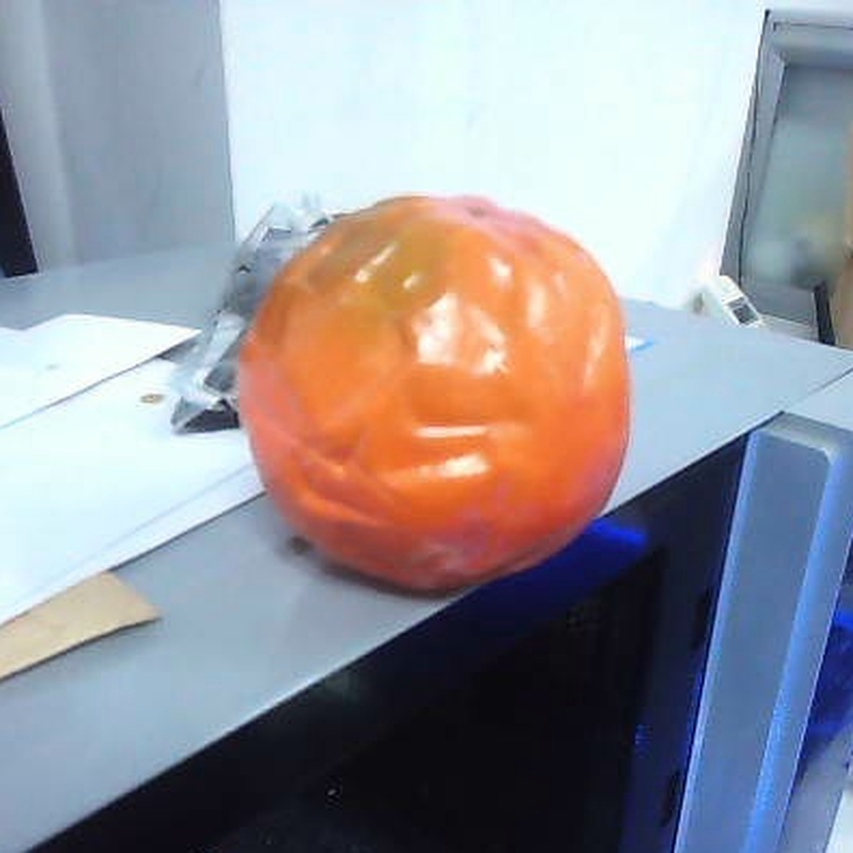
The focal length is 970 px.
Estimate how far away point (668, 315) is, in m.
0.392
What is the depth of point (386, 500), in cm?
17.2
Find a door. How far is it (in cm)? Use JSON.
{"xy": [791, 690], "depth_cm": 33.7}
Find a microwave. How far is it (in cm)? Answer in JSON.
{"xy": [298, 649], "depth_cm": 18.5}
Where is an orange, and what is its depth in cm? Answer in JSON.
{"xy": [436, 388], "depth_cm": 16.3}
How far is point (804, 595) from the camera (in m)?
0.318
